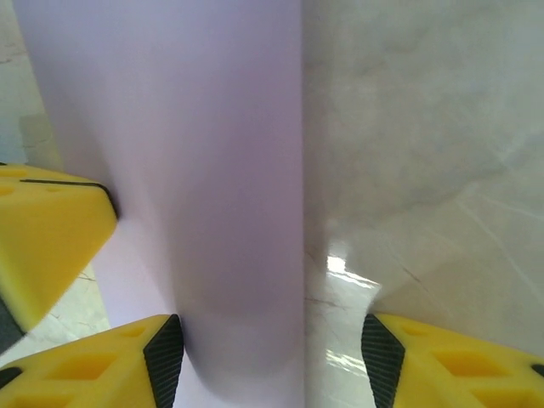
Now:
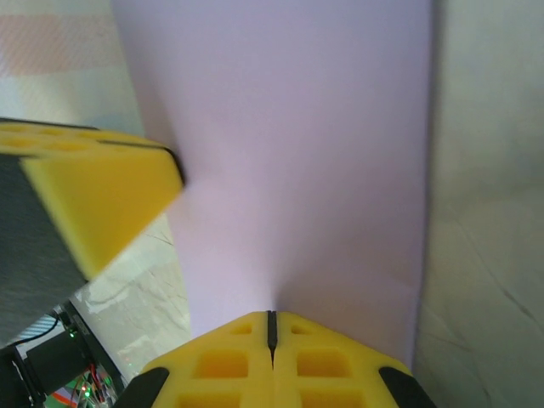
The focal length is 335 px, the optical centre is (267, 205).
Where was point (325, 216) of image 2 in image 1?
[276, 234]
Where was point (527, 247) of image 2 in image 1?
[415, 239]
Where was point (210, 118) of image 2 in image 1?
[157, 157]
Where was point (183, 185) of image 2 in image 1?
[117, 220]
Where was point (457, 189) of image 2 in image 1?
[374, 207]
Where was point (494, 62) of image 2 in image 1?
[392, 132]
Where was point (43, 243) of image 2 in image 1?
out of view
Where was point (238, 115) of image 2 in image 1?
[191, 155]
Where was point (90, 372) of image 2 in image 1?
out of view
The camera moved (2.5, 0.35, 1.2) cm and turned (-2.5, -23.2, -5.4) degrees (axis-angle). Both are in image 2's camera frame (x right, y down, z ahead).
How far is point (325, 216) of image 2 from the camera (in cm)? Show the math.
Match in image 1: (276, 234)
Lens distortion: small
Without the rotation = (276, 234) rotated by (2.5, 23.2, 5.4) degrees = (418, 229)
Disparity in x = 418 - 325 = 93 px
Pixels from centre = 418 - 267 = 151 px
Depth = (focal length × move right - pixels from centre × move ahead) / disparity = (335 × 2.5 - 151 × 1.2) / 93 = (837.5 - 181.2) / 93 = 656.3 / 93 = 7.1 cm
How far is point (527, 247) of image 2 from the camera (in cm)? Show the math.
Match in image 1: (415, 239)
Lens distortion: small
Without the rotation = (415, 239) rotated by (2.5, 23.2, 5.4) degrees = (620, 259)
Disparity in x = 620 - 527 = 93 px
Pixels from centre = 620 - 267 = 353 px
Depth = (focal length × move right - pixels from centre × move ahead) / disparity = (335 × 2.5 - 353 × 1.2) / 93 = (837.5 - 423.6) / 93 = 413.9 / 93 = 4.5 cm
